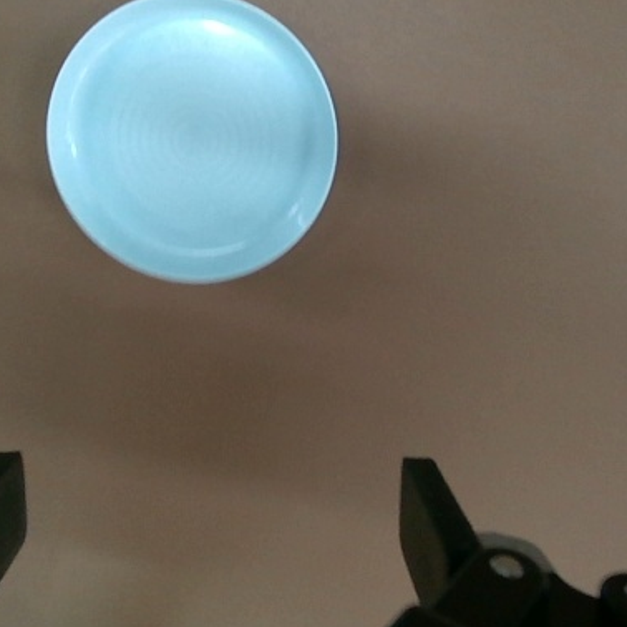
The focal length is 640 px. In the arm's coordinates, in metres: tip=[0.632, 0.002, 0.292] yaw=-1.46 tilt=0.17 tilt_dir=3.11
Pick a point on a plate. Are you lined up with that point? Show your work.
Plate: at (193, 130)
Where the gripper would land: (250, 211)
Gap right in the image ~ -0.037 m
Gap up in the image ~ 0.054 m
Image right, in the arm's axes = (cos(yaw), sin(yaw)) = (cos(-1.46), sin(-1.46)) = (0.111, -0.994)
Image up, in the arm's axes = (-sin(yaw), cos(yaw)) = (0.994, 0.111)
Move = gap right * image right + gap up * image up = -0.037 * (0.111, -0.994) + 0.054 * (0.994, 0.111) = (0.050, 0.043) m
Goal = tip + move = (0.632, 0.002) + (0.050, 0.043) = (0.682, 0.045) m
Length of the move = sqrt(0.050**2 + 0.043**2) = 0.066 m
Lined up (within 0.02 m)? 0.066 >= 0.02, so no
